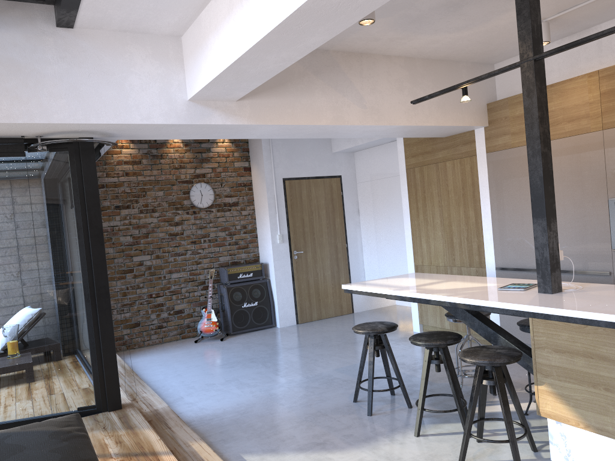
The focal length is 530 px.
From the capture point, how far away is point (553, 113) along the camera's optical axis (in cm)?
464

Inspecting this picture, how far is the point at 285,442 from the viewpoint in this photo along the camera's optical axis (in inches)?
143

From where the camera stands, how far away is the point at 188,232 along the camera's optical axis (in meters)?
7.44

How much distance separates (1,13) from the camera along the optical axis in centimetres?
324

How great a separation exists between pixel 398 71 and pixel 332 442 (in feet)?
10.3

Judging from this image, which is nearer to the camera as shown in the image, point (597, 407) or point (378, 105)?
point (597, 407)

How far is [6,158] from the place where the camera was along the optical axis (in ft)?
12.6

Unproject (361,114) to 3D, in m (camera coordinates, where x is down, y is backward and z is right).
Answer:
(-1.06, -4.52, 0.46)

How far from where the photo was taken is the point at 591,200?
442cm

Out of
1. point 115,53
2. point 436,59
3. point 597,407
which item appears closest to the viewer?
point 597,407

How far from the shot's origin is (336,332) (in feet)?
22.7

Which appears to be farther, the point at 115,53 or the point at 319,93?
the point at 319,93

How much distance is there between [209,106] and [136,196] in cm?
362

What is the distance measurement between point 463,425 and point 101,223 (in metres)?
2.92

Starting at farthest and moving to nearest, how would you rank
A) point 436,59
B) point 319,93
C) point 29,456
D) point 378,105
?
1. point 436,59
2. point 378,105
3. point 319,93
4. point 29,456

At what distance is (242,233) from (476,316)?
4.61 metres

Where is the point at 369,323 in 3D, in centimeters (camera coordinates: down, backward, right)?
(67, -424, 49)

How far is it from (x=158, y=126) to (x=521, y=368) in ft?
12.1

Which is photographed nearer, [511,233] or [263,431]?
[263,431]

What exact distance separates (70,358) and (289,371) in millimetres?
2129

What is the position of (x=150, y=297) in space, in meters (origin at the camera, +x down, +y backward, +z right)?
(0.79, -7.17, -2.12)

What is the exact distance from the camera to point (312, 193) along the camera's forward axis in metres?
7.87

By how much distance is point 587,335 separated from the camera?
105 inches
